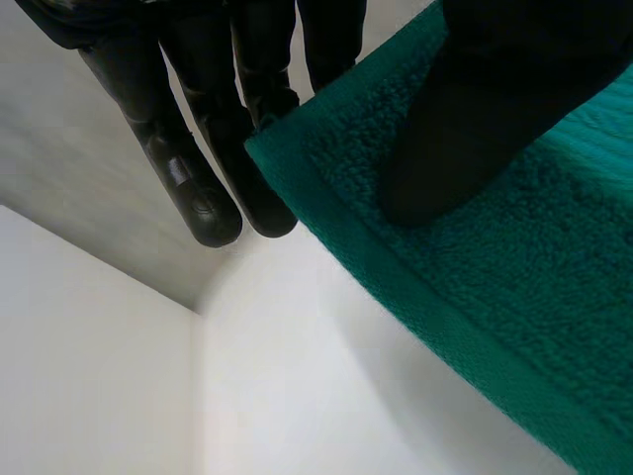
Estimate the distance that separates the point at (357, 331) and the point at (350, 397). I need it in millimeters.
55 mm
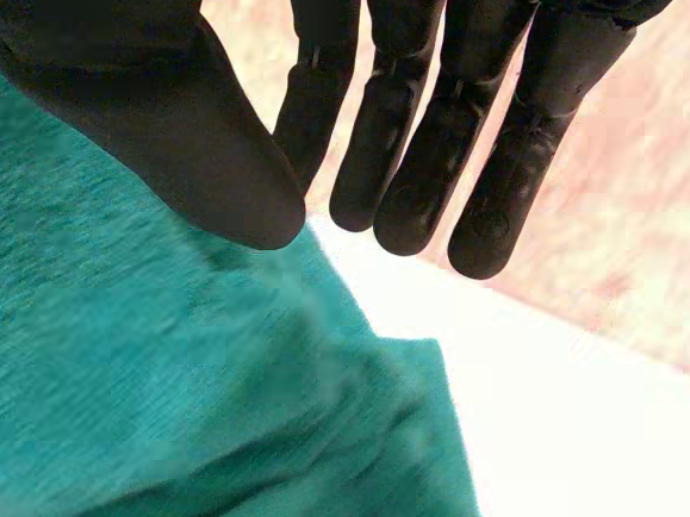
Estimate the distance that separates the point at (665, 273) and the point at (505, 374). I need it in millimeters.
236 mm
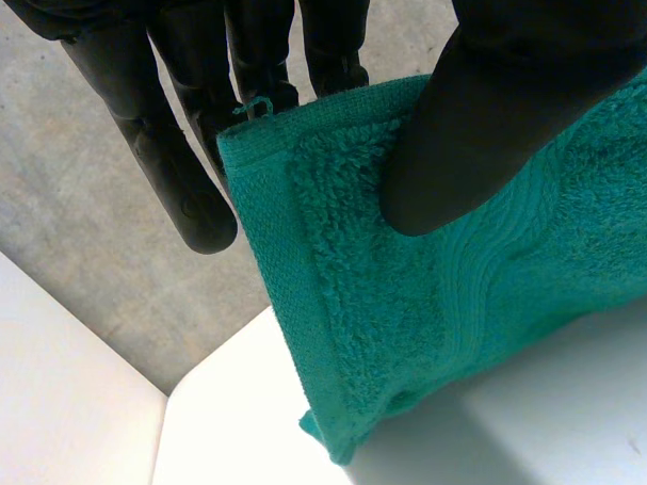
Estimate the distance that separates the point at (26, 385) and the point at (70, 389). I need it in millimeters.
61 mm
